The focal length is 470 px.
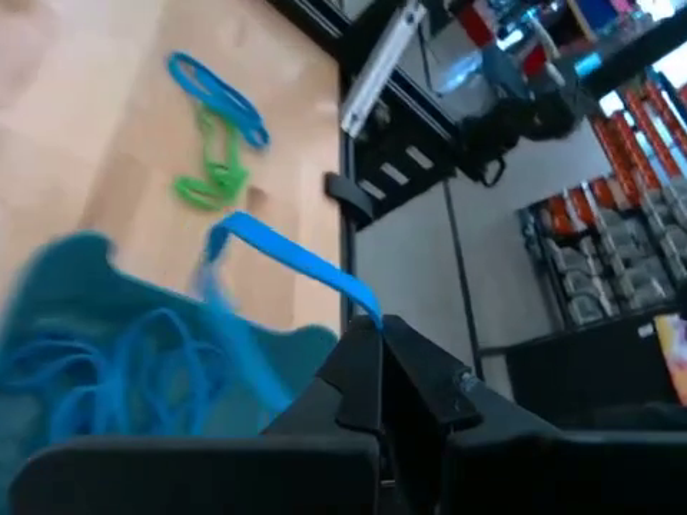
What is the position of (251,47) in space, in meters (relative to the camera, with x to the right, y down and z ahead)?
(-0.083, -0.187, 0.413)

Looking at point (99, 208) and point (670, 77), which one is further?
point (670, 77)

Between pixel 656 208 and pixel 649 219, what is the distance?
0.262 ft

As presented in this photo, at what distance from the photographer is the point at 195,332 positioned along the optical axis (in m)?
0.228

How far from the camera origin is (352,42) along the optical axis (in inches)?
20.09

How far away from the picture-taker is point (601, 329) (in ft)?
6.451

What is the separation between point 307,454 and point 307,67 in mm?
482

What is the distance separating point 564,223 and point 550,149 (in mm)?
566

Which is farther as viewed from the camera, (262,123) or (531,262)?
(531,262)

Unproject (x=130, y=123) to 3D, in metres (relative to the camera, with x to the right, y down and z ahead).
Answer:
(-0.130, -0.082, 0.279)

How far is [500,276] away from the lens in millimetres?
2793

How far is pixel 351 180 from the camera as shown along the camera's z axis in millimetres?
426

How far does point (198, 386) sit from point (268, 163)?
18.9cm

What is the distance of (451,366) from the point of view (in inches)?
3.05

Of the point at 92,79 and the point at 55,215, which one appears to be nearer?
the point at 55,215

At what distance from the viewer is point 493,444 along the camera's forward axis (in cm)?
4.7

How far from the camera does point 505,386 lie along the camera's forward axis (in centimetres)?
213.3

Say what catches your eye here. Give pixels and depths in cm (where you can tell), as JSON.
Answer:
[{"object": "blue rubber band", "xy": [285, 261]}, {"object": "blue basket", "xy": [113, 374], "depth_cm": 20.0}]
